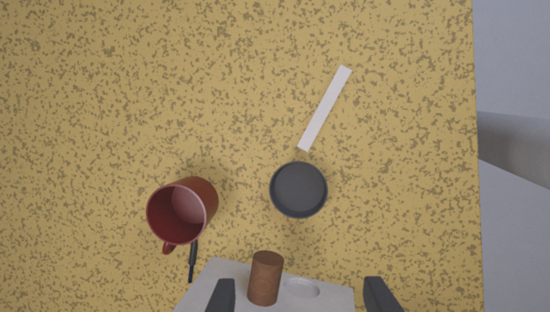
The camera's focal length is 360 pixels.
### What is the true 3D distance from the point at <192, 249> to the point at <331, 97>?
Approximately 11.1 inches

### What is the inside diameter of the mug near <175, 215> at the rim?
Approximately 2.9 inches

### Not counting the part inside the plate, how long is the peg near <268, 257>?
Approximately 2.1 inches

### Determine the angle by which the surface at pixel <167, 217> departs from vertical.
Approximately 4°

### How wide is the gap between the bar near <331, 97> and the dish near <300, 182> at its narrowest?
Approximately 0.5 inches

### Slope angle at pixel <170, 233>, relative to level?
Approximately 86°

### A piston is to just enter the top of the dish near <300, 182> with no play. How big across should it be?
Approximately 2.8 inches

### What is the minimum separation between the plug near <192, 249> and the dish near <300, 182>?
Approximately 5.0 inches

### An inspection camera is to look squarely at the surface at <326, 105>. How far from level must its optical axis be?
Approximately 90°

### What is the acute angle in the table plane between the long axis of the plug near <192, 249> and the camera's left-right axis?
Approximately 81°

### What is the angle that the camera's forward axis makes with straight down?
Approximately 13°

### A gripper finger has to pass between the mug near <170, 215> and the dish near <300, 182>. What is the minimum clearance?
Approximately 2.9 inches

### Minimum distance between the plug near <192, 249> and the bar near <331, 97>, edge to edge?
Approximately 7.7 inches

